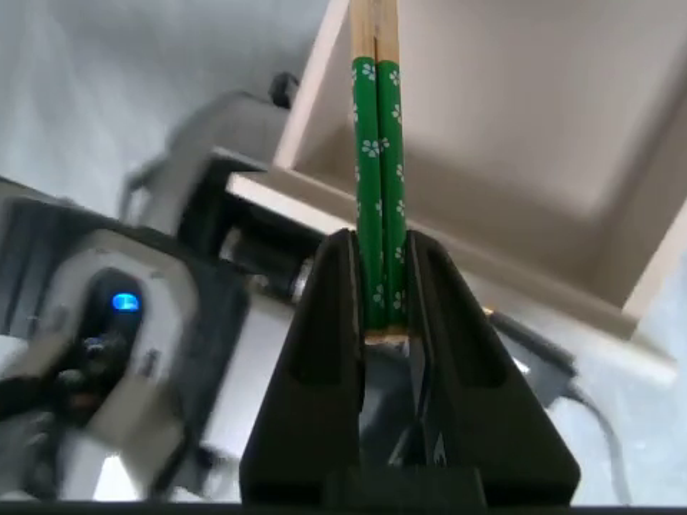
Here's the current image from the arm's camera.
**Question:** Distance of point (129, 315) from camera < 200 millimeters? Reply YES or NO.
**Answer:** NO.

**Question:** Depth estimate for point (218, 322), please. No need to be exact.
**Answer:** Approximately 415 millimeters.

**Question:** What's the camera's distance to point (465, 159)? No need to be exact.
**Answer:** Approximately 547 millimeters.

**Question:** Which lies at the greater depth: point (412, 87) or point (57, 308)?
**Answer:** It's point (412, 87).

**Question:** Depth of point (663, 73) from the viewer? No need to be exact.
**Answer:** Point (663, 73) sits about 487 millimeters away.

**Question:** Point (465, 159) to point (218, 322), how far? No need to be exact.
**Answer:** Roughly 333 millimeters.

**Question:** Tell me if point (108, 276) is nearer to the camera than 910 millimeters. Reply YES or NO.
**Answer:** YES.

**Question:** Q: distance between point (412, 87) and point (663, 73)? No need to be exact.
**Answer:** Looks like 261 millimeters.

